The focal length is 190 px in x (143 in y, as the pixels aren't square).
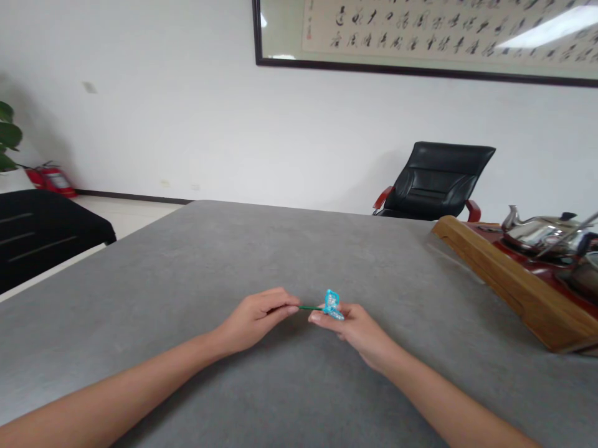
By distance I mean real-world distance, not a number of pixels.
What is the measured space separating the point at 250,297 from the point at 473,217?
4.731 ft

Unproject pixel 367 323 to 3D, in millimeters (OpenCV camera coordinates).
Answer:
(98, 183, 266)

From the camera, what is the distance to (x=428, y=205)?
1457mm

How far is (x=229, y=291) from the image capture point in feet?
1.273

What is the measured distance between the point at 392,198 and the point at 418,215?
27.2 centimetres

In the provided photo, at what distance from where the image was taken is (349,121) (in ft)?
6.223

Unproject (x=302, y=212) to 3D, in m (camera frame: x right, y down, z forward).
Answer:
(0.020, -0.066, 0.806)

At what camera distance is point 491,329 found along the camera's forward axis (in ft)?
1.106

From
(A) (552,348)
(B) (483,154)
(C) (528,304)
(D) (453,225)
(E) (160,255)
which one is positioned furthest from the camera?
(B) (483,154)

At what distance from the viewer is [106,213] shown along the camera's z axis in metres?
2.424

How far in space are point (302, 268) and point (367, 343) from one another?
0.234m

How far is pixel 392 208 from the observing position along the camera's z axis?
1.573 metres

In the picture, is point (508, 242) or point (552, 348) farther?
point (508, 242)

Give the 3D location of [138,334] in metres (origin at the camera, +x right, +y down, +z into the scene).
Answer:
(-0.250, 0.229, 0.318)

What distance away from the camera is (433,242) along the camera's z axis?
59.3cm

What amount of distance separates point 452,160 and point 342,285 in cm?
160.0

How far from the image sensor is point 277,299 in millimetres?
278

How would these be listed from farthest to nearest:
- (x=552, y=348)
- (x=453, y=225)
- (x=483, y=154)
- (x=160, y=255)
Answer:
(x=483, y=154) > (x=453, y=225) > (x=160, y=255) > (x=552, y=348)

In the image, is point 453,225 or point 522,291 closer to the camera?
point 522,291

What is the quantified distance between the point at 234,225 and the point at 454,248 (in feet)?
2.295

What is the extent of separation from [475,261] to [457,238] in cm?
9.9

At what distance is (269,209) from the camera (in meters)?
0.818
